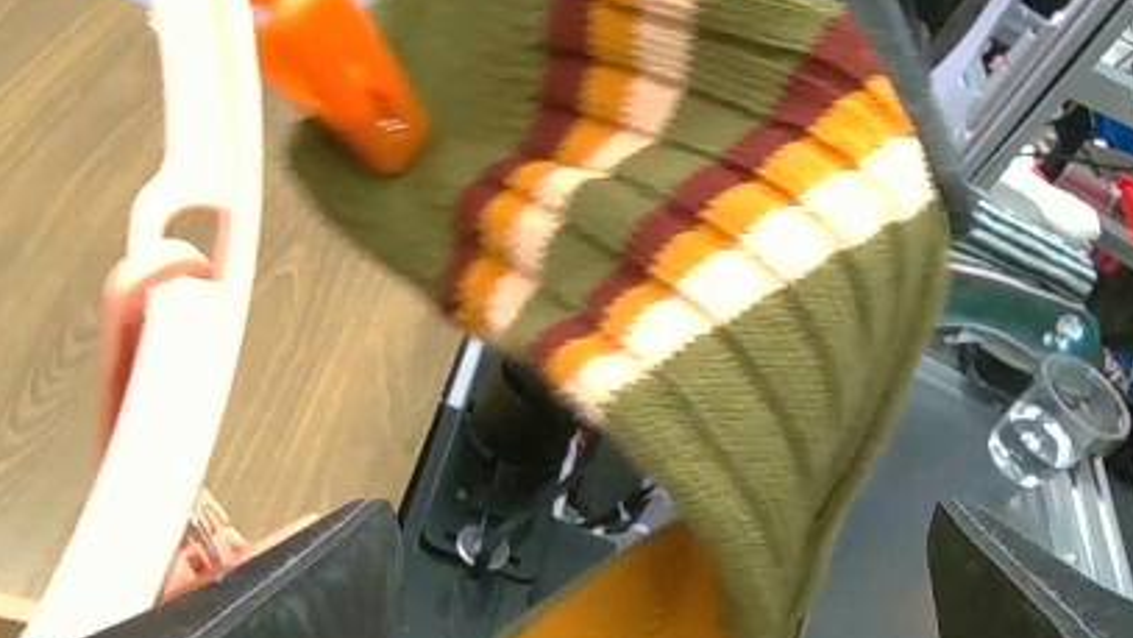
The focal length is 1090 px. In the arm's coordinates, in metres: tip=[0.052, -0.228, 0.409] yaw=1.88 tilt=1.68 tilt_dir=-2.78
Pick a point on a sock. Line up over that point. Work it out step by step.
Sock: at (672, 199)
Spot straight below the gripper: (659, 518)
Error right in the image ≈ -0.015 m
Error up in the image ≈ 0.026 m
Image right, in the arm's axes = (cos(yaw), sin(yaw)) = (cos(1.88), sin(1.88)) = (-0.304, 0.953)
Image up, in the arm's axes = (-sin(yaw), cos(yaw)) = (-0.953, -0.304)
Move = error right × image right + error up × image up = -0.015 × (-0.304, 0.953) + 0.026 × (-0.953, -0.304) = (-0.020, -0.022) m
Goal = tip + move = (0.052, -0.228) + (-0.020, -0.022) = (0.032, -0.250) m
Length of the move = √((-0.020)² + (-0.022)²) = 0.030 m
Already lined up (within 0.02 m)? 0.030 ≥ 0.02, so no
